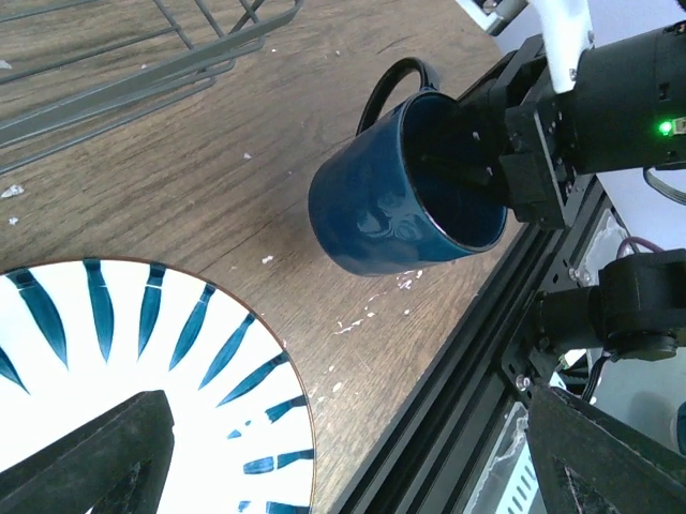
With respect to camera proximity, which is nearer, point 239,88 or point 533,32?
point 239,88

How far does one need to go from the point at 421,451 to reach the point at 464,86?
40.4 cm

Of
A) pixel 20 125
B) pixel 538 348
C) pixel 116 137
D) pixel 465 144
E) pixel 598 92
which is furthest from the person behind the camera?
pixel 538 348

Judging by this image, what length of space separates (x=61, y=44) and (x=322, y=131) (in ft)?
0.606

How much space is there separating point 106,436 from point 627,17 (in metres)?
0.672

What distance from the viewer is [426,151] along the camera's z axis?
248 mm

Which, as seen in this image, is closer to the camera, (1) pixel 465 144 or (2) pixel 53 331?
(2) pixel 53 331

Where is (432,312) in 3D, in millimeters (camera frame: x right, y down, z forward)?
(77, 46, 378)

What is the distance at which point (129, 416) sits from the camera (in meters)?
0.079

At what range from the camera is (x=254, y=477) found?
0.220 m

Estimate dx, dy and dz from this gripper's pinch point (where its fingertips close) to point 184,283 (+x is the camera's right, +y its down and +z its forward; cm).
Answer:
(-8.3, -2.3, 11.7)

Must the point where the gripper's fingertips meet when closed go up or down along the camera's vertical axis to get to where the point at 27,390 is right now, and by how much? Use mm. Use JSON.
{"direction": "down", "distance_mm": 20}

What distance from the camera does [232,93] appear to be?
313mm

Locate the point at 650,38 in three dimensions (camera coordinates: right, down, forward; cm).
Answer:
(12.1, -8.9, 16.6)

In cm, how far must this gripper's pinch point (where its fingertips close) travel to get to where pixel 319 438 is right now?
21.3

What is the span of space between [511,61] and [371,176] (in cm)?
9.0

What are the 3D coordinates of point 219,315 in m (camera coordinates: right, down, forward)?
(-0.068, 0.029, 0.222)

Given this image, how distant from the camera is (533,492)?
0.391m

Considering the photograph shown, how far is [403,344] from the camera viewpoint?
0.351 meters

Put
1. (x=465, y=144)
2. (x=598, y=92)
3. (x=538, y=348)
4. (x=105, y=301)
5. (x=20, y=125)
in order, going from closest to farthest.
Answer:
1. (x=20, y=125)
2. (x=598, y=92)
3. (x=105, y=301)
4. (x=465, y=144)
5. (x=538, y=348)

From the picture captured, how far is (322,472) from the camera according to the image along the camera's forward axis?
28.3cm

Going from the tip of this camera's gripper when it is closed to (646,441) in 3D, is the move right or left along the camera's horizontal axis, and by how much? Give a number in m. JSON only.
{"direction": "right", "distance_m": 0.045}

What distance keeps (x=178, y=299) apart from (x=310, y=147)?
0.181m

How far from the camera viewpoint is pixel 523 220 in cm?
20.3

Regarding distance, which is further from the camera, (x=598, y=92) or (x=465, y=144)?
(x=465, y=144)

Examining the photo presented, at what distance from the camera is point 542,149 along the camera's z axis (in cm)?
17.1

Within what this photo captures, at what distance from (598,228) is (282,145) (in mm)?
495
